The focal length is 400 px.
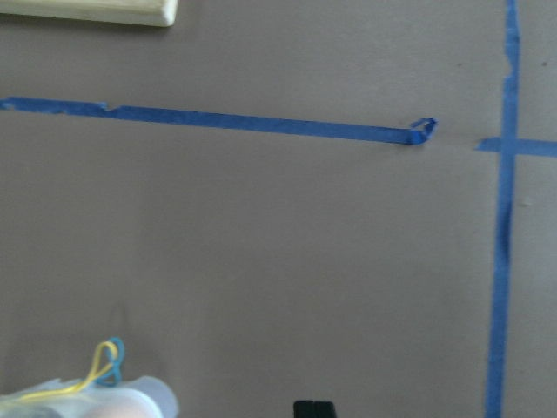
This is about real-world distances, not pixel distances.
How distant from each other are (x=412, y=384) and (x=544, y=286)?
4.17 inches

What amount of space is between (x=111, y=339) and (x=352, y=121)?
0.694ft

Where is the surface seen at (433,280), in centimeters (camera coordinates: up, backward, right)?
(-4.7, -25.9, 9.9)

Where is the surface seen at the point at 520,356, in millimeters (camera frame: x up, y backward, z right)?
(-94, -254, 152)

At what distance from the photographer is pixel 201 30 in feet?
0.92

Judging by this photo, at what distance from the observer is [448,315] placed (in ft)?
0.84

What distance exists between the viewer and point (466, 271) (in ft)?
0.85

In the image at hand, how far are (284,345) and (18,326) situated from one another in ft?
0.56

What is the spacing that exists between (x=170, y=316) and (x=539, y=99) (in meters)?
0.28

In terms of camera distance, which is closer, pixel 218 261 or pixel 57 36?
pixel 218 261

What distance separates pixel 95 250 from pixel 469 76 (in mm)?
276

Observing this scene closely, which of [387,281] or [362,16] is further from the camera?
[362,16]

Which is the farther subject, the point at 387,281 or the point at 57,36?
the point at 57,36

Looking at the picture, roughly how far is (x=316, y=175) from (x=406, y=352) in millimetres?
127

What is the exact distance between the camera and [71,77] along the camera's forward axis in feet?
0.91

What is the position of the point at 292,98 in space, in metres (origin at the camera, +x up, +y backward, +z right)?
(0.074, -0.274, 0.009)

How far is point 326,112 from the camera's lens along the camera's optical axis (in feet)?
0.90

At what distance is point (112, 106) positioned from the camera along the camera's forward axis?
0.28 metres

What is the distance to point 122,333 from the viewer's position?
0.841ft

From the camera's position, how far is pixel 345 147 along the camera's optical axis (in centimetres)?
27.0

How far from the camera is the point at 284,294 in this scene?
0.850ft
